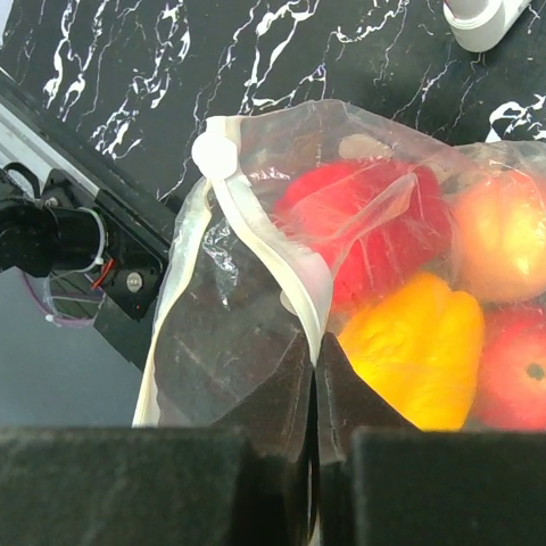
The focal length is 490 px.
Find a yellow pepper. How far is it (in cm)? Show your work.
Location: (411, 338)
Edge pixels: (378, 303), (474, 390)
Size in the image = sqrt((474 - 378)**2 + (390 - 303)**2) = 130 px
Real size ~ 6.2 cm
Distance from the camera = focal length * real size / size in the image = 490 * 6.2 / 130 = 23.4 cm
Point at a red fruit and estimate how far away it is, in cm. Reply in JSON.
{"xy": [535, 372], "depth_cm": 25.3}
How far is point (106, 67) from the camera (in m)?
0.50
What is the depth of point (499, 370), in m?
0.25
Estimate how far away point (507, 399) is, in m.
0.25
